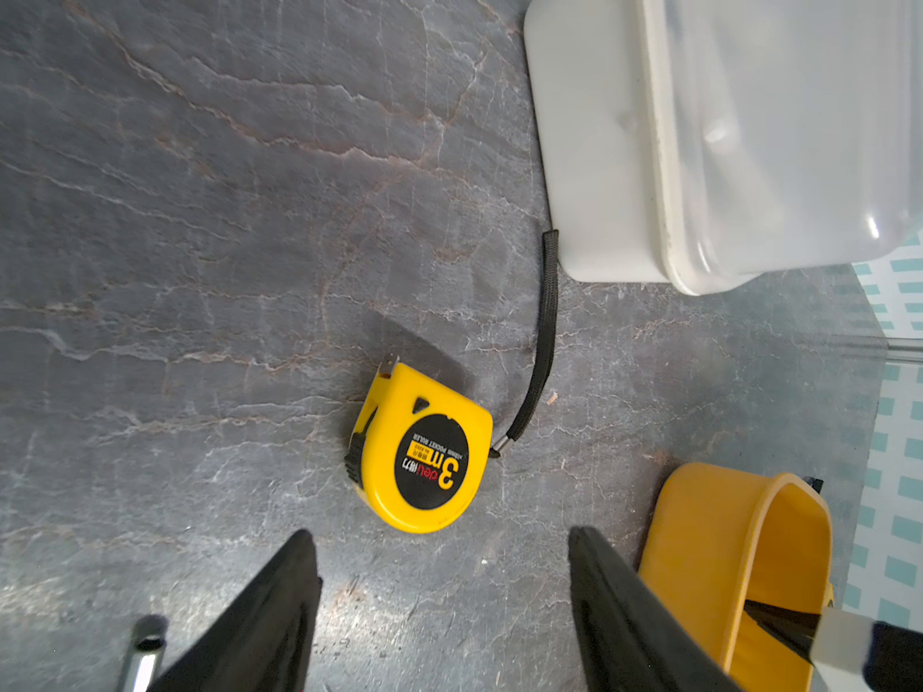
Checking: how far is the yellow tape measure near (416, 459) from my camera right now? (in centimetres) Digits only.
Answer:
14.7
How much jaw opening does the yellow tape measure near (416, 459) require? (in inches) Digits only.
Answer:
2.3
